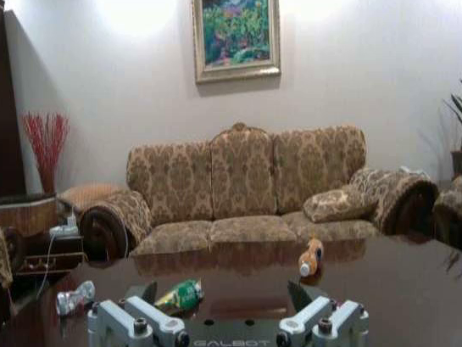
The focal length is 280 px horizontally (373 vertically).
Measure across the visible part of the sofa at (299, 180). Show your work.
True span ≈ 206.7 cm
Opposite edges: (109, 196), (405, 172)
Apparent span = √((405 - 109)² + (196 - 172)²) = 297 px
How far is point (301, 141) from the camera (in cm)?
229.5
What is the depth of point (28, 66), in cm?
267.5
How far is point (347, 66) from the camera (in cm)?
251.2
